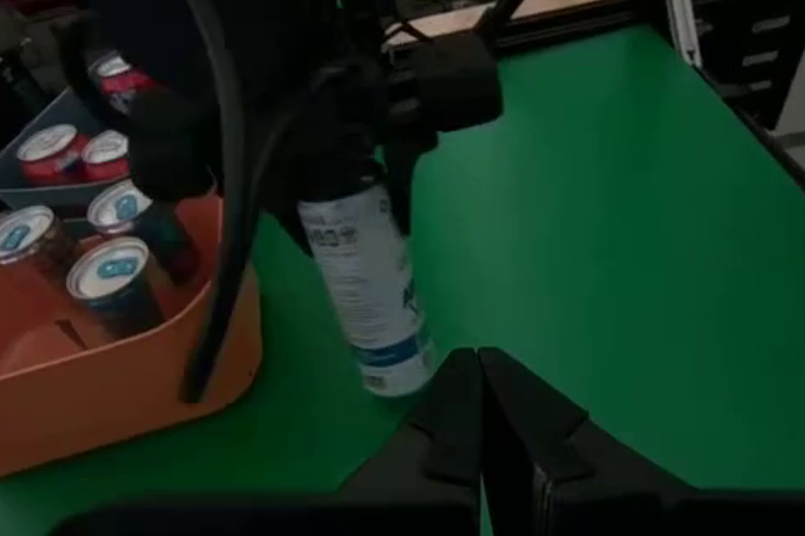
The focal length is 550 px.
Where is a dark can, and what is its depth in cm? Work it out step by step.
Pixel: (28, 240)
Edges: (20, 266), (46, 208)
Size in pixels = √((46 − 20)² + (266 − 208)²) = 64 px
Physical size ≈ 4.7 cm
Depth = focal length × physical size ÷ size in pixels = 550 × 4.7 ÷ 64 = 40.4 cm
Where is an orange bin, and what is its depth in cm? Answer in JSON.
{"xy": [9, 390], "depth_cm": 32.6}
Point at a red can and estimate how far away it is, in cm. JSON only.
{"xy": [50, 153], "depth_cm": 48.6}
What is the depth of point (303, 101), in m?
0.210
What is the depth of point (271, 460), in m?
0.379
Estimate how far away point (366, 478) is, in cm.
6.0
